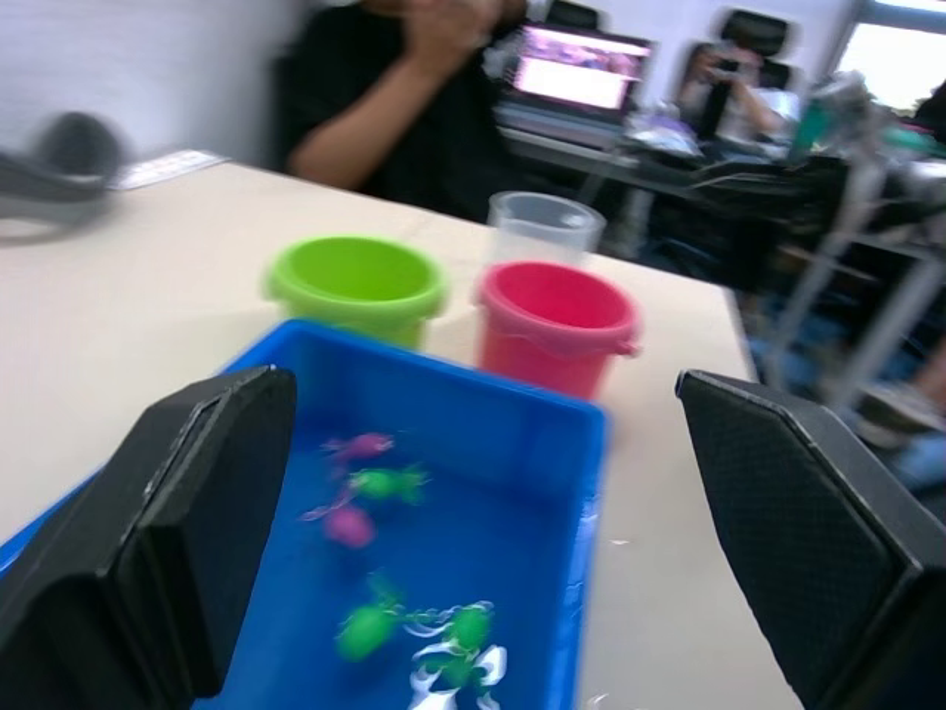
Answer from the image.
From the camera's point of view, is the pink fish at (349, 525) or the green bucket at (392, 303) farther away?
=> The green bucket.
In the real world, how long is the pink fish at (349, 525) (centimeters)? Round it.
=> 3 cm.
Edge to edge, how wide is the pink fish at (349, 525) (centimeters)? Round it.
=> 2 cm.
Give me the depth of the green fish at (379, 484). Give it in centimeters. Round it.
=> 31 cm.
